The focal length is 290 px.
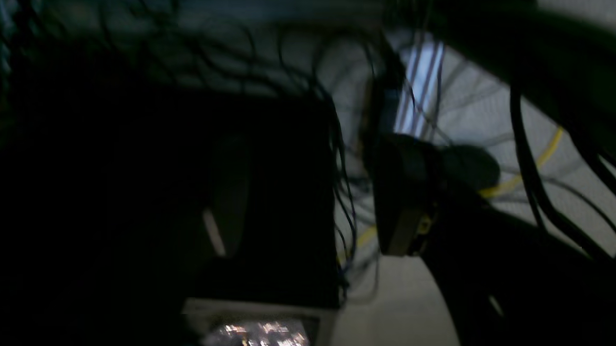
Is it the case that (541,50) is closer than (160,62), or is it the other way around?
(541,50)

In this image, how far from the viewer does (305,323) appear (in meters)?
0.253

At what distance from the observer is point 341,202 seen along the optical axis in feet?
2.528

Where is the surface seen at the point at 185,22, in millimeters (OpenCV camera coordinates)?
(-243, -301, 572)

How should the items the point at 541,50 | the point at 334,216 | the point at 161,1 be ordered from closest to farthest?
the point at 541,50 < the point at 334,216 < the point at 161,1

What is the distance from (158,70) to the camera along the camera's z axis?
0.628 m

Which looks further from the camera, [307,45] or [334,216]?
[307,45]

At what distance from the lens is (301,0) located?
0.505 metres

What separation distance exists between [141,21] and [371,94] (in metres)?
0.489

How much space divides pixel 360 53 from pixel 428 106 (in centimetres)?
18.7

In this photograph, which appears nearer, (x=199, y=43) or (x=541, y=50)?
(x=541, y=50)

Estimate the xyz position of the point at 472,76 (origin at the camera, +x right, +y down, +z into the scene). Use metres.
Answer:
(0.347, -0.204, 0.584)

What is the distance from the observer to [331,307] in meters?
0.241

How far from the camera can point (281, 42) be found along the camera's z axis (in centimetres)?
58.9

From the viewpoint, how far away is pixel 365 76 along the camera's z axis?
60.3 cm

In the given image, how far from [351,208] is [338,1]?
49.1 centimetres

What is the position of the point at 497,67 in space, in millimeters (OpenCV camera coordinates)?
(178, -99, 259)

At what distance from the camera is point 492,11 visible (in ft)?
0.871

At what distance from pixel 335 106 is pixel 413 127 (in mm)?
184

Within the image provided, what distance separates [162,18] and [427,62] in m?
0.535

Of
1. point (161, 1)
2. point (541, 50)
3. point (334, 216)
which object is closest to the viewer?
point (541, 50)

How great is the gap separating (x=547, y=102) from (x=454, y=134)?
463 mm

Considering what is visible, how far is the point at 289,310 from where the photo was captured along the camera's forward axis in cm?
24.5
